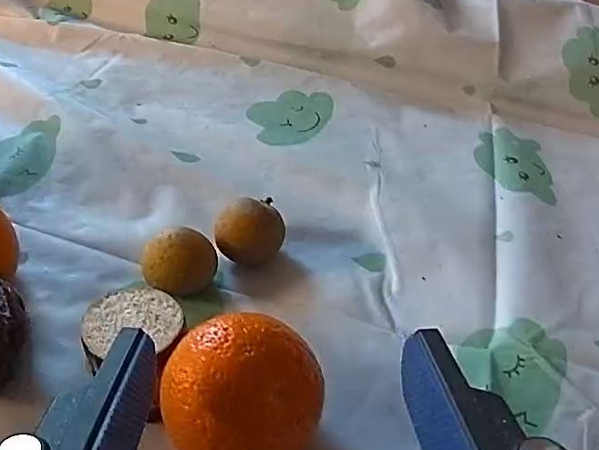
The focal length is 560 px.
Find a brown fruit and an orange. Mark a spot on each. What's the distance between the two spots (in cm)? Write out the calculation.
Brown fruit: pixel (251, 226), depth ≈ 20.5 cm
Orange: pixel (241, 392), depth ≈ 13.2 cm
Offset in the image plane ≈ 3.7 cm
Depth offset = 20.5 − 13.2 = 7.3 cm
Distance = √(offset in the image plane² + depth offset²) = √(3.7² + 7.3²) = 8.2 cm
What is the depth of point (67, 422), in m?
0.083
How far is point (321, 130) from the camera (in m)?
0.295
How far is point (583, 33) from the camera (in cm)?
32.2
